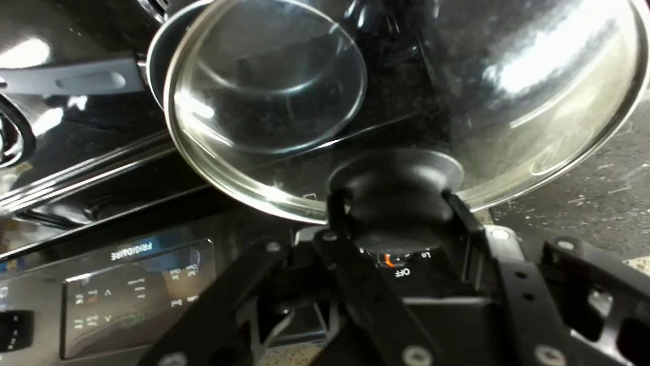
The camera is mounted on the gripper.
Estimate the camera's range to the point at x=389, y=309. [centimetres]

8.4 cm.

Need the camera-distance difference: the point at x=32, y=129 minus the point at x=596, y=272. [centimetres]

39.1 cm.

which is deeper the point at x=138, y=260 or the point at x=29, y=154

The point at x=29, y=154.

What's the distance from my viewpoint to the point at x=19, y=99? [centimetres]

45.2 cm.

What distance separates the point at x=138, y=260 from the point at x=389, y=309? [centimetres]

43.2 cm.

